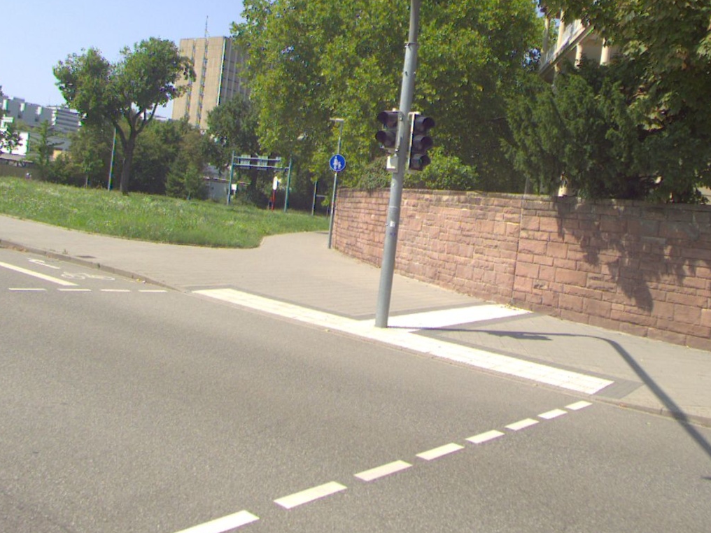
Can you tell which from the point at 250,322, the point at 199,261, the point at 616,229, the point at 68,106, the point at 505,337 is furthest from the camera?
the point at 68,106

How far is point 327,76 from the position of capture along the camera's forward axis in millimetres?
30240

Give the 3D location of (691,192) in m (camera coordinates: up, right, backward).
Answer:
(1.28, 6.07, -12.22)

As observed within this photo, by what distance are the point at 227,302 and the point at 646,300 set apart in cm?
731

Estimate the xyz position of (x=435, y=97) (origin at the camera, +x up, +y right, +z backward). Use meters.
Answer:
(6.53, 3.22, -27.31)

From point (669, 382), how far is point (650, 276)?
12.5 ft

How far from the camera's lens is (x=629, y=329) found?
12391 mm

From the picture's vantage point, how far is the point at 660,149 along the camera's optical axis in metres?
10.9

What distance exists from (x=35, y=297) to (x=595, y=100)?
9.22m

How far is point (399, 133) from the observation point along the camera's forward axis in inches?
402

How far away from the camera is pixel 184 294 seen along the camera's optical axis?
38.3 feet

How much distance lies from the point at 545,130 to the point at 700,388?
5.03 metres

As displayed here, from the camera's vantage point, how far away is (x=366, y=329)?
10255 millimetres

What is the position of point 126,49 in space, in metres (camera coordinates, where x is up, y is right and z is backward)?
(14.23, -15.55, -46.71)

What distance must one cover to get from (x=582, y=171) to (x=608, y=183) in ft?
7.75

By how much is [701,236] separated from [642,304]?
1.55m

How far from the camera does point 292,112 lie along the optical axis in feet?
109

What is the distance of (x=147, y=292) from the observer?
11.2 m

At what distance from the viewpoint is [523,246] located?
1441 centimetres

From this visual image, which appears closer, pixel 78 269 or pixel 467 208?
pixel 78 269

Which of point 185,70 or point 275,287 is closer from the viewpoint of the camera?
point 275,287

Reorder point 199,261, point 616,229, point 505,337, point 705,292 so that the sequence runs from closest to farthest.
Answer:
point 505,337
point 705,292
point 616,229
point 199,261

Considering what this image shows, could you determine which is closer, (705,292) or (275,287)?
(705,292)
